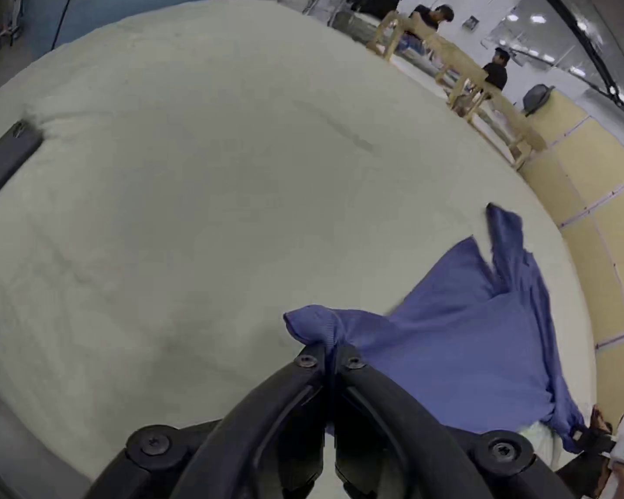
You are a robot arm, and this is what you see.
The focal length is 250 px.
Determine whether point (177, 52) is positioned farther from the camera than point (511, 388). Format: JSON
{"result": true}
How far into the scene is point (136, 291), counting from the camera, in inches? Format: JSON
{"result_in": 6.0}
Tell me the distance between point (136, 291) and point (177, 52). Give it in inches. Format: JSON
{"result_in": 15.1}
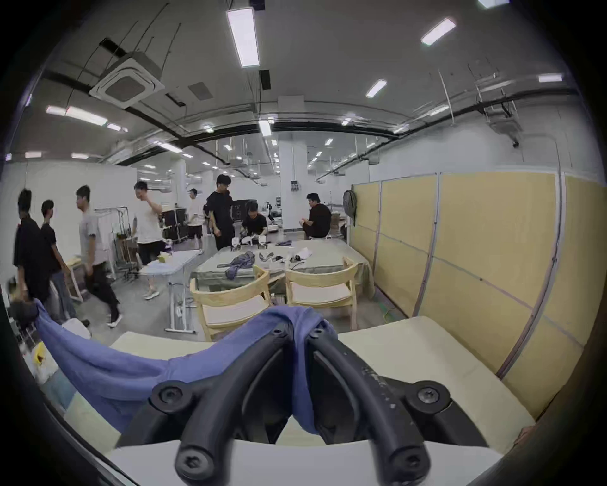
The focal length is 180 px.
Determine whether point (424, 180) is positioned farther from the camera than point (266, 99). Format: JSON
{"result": false}
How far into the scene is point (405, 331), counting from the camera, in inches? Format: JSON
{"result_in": 32.6}
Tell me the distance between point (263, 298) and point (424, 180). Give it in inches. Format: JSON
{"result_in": 66.8}
